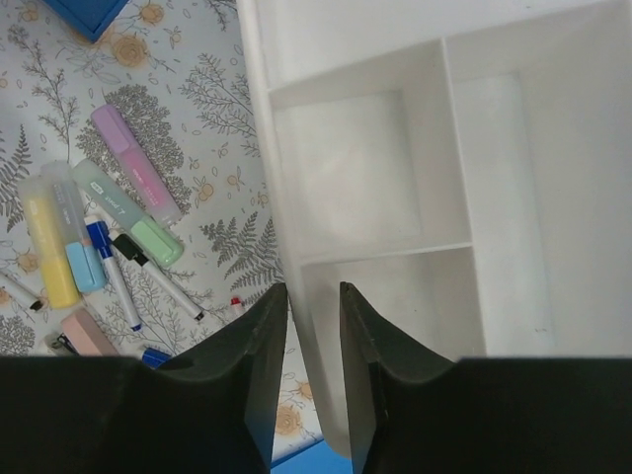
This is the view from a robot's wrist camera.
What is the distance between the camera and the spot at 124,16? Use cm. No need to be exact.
Looks like 34 centimeters.
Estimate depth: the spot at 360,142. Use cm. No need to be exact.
Roughly 16 centimeters from the viewpoint.
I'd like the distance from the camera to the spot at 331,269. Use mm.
It's roughly 154 millimeters from the lens.
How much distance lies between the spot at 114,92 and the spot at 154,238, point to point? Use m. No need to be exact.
Around 0.14 meters, point to point.
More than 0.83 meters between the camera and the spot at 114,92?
No.
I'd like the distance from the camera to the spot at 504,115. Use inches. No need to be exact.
It's about 6 inches away.
